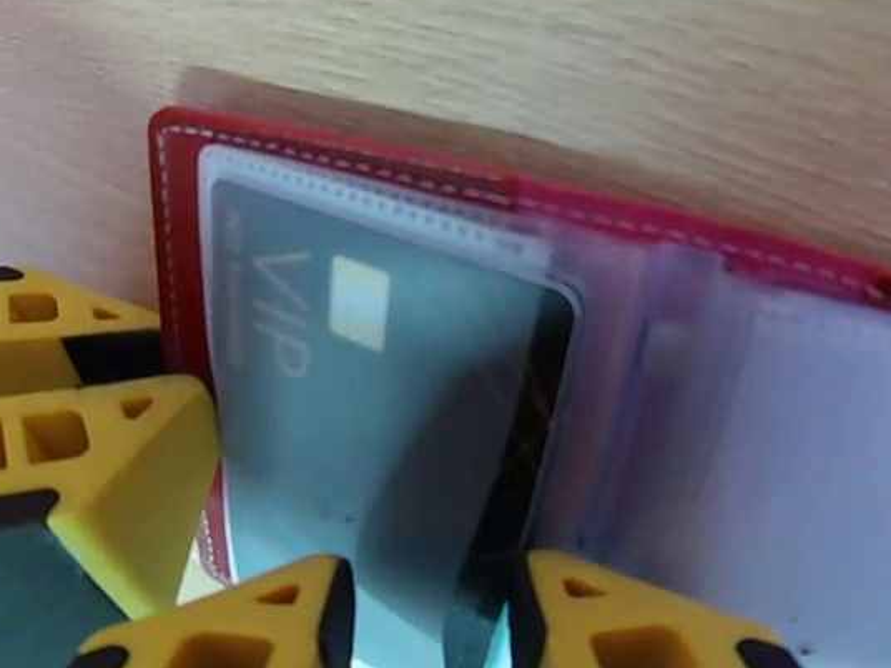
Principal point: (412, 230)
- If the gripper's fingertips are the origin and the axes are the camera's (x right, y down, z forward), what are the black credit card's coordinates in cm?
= (-0.7, -3.1, 0.0)
